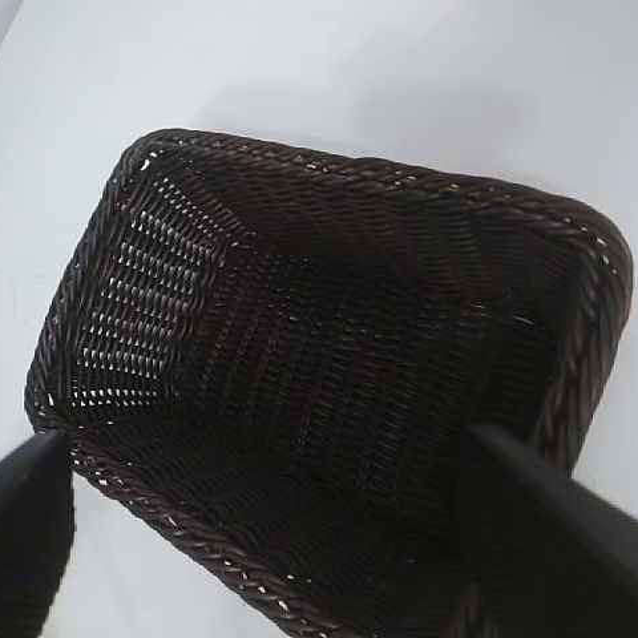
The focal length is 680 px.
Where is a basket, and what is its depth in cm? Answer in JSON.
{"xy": [283, 326], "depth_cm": 42.5}
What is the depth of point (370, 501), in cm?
35.7
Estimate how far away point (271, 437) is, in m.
0.399
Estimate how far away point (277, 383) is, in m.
0.412
